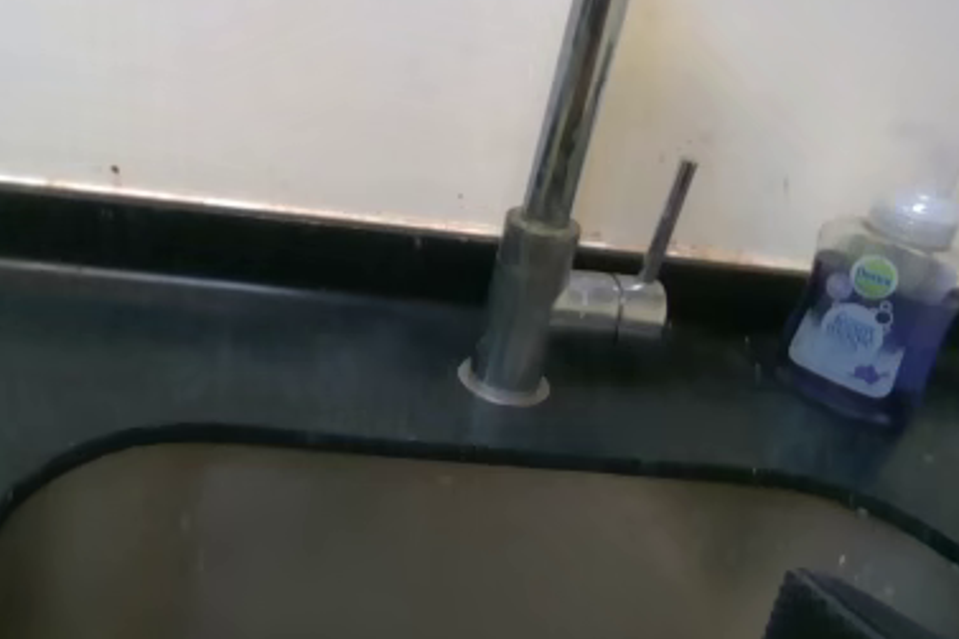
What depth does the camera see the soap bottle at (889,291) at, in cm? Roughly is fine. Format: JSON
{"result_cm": 42}

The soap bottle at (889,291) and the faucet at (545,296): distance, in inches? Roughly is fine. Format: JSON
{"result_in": 7}

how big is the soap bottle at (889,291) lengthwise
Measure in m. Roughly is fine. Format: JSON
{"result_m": 0.13}

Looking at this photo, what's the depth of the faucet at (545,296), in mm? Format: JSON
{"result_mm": 393}

